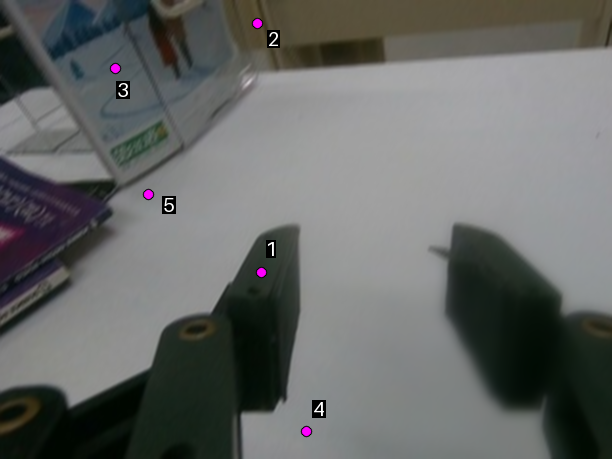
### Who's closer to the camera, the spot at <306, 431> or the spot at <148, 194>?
The spot at <306, 431>

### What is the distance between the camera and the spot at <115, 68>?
12 inches

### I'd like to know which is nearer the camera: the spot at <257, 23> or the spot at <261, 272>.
The spot at <261, 272>

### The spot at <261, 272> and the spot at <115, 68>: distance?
11 inches

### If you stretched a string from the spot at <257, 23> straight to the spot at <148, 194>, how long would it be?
61 inches

